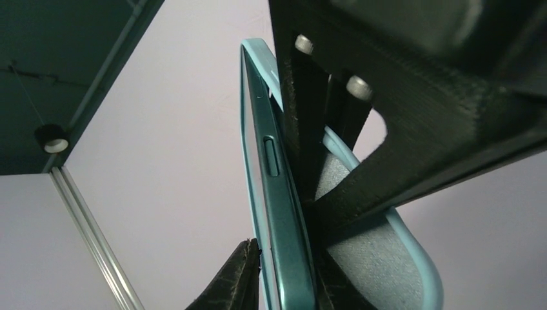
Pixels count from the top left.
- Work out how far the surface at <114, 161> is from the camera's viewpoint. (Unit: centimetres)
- 66.1cm
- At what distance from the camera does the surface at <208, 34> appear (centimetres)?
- 53.3cm
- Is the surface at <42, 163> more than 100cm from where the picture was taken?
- yep
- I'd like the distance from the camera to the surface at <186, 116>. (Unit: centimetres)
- 56.2cm
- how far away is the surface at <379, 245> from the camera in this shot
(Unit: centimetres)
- 7.4cm
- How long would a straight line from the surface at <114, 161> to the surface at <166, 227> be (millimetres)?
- 217mm
